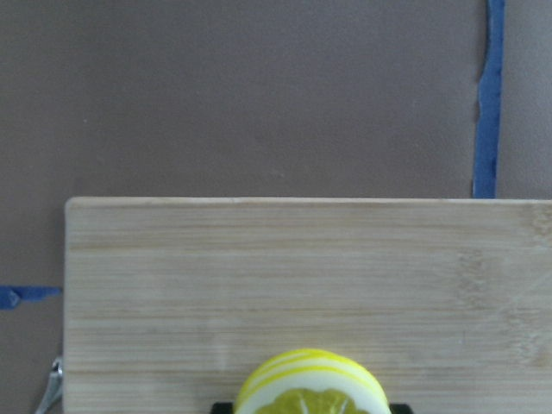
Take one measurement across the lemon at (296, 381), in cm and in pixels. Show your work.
True size ~ 4.8 cm
Edges: (245, 381), (378, 381)
Apparent size = 378 - 245 = 133 px
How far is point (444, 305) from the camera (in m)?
0.155
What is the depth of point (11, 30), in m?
0.168
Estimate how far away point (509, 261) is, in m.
0.156
